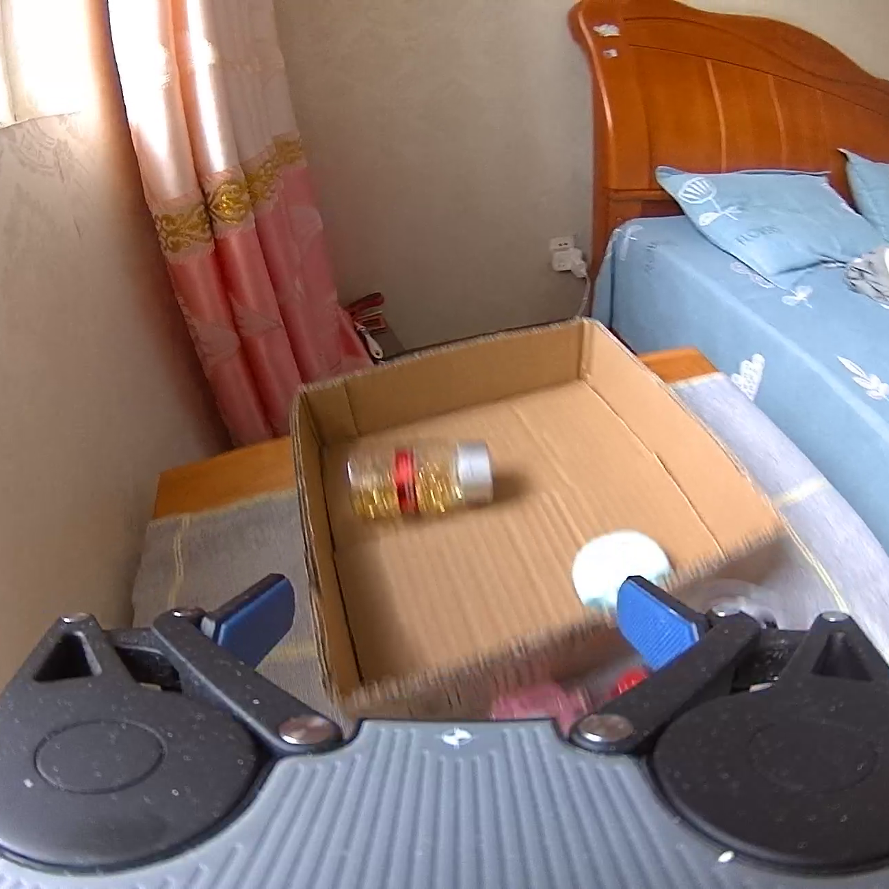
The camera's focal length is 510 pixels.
How long is the capsule bottle located at (419, 479) in reality?

9.2 centimetres

Of the two, the capsule bottle located at (419, 479) and the cardboard box located at (589, 356), which one is farther back?

The cardboard box

How wide should I open the fingers to get around the capsule bottle located at (419, 479)?

4.7 centimetres

